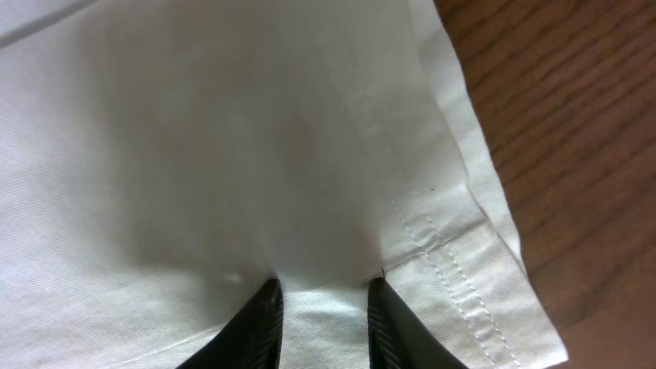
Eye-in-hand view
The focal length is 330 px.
<question>sideways move needed to align with the white fabric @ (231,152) in millimetres? Just the number. Count right as positive.</question>
<answer>-24</answer>
<question>How far ahead of your fingertips is the white fabric, counting only the way the gripper faces in millimetres? Just the number.</question>
<answer>8</answer>
<question>Which vertical way does the arm shift, in its camera's picture, to aim straight at the white fabric?</question>
<answer>up</answer>
